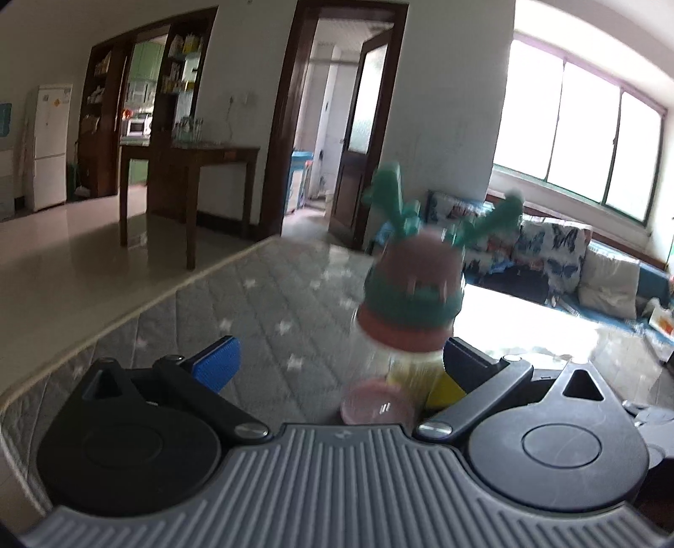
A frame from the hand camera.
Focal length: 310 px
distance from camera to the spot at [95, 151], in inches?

The spot at [95, 151] sits about 112.6in away.

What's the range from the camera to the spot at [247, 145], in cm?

The depth is 235.4cm.

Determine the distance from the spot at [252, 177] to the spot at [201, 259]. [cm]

Approximately 78.2cm.

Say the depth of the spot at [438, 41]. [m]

Roughly 1.711m from the viewpoint.

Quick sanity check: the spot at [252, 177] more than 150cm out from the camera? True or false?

true

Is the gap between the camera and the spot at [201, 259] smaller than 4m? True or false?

true

